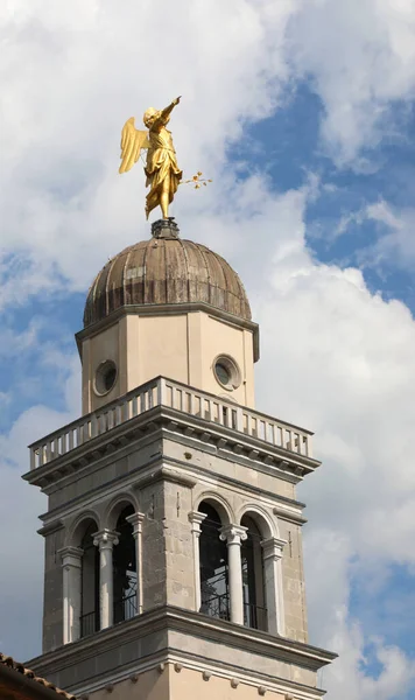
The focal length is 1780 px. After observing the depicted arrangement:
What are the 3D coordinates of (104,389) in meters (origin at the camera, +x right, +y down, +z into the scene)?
(-2.67, 1.01, 46.00)

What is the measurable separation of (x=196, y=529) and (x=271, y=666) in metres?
3.69

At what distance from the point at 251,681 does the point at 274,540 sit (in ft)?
13.5

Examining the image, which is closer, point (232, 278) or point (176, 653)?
point (176, 653)

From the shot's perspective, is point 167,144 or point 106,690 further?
point 167,144

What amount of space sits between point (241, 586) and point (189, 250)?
368 inches

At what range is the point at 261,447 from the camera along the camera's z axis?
44531 mm

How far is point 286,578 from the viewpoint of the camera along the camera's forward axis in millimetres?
44125

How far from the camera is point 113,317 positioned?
1810 inches

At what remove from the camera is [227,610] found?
141 ft

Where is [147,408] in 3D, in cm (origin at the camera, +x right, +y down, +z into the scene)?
(-146, 143, 4316)

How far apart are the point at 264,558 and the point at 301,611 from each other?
5.28 feet

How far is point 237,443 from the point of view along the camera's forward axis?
44.0 metres

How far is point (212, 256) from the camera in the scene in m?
47.4

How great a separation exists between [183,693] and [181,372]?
8671mm

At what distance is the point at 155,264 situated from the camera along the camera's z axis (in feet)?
152

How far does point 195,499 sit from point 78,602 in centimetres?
408

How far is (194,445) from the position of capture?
142 ft

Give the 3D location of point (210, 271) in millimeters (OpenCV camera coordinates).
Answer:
(76, -2061, 46625)

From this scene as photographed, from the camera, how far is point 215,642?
41031mm
